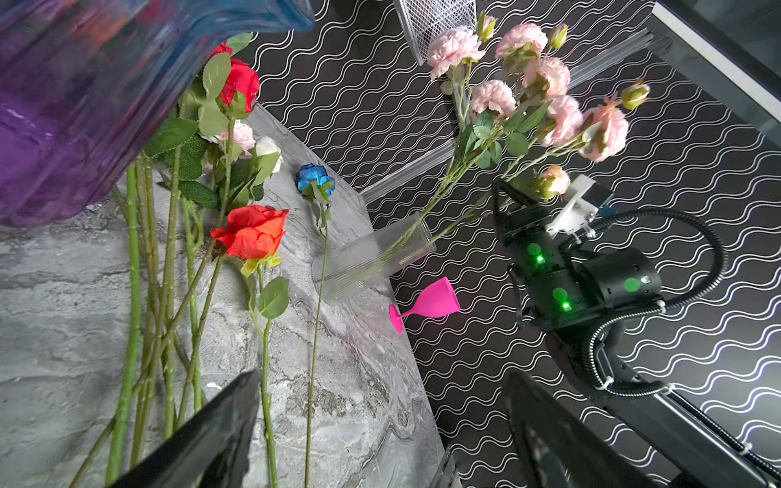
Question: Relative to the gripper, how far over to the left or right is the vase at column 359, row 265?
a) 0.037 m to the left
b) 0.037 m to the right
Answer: a) 0.037 m to the left

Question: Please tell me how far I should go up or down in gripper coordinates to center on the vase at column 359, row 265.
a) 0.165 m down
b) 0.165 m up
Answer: a) 0.165 m down

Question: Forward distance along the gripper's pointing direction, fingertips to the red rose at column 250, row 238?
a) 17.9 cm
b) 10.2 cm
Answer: a) 17.9 cm

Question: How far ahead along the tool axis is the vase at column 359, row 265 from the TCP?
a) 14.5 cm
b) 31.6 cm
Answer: b) 31.6 cm

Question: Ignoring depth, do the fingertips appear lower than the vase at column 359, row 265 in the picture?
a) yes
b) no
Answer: a) yes

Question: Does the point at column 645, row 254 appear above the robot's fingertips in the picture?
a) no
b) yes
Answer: b) yes

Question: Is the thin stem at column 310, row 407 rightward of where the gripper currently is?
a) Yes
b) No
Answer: b) No

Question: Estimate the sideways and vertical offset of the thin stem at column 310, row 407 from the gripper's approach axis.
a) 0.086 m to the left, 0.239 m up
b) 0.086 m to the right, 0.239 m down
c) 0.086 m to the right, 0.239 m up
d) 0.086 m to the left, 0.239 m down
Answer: d) 0.086 m to the left, 0.239 m down

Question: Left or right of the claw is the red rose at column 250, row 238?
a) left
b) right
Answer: a) left

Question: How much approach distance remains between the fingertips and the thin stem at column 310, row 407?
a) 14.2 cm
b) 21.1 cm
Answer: a) 14.2 cm

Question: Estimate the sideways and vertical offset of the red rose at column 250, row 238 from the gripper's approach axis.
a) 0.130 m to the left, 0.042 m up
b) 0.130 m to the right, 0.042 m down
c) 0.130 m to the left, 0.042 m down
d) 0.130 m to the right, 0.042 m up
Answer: c) 0.130 m to the left, 0.042 m down

